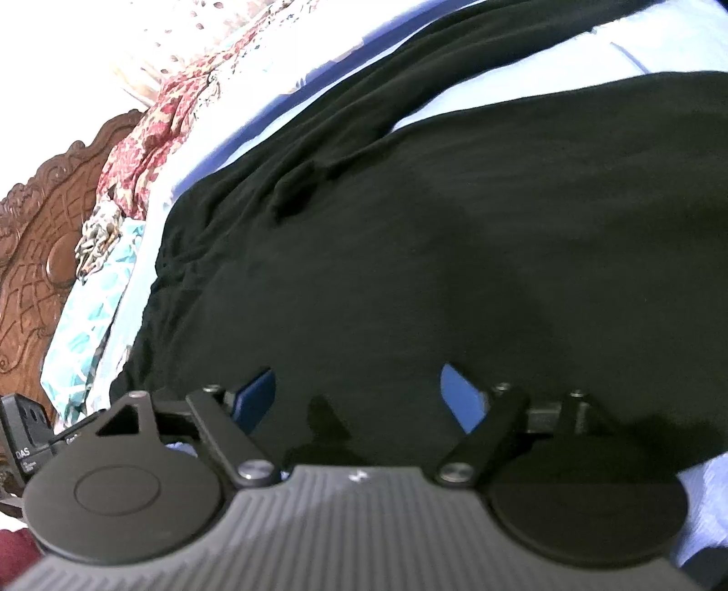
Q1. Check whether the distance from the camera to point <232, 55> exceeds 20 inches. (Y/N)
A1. Y.

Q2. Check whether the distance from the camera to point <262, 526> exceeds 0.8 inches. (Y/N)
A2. Y.

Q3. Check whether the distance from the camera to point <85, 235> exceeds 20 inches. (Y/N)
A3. Y.

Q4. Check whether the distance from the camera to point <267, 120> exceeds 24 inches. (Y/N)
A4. N.

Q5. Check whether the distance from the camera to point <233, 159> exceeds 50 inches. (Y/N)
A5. N.

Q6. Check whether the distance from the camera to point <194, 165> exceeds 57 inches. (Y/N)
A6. N.

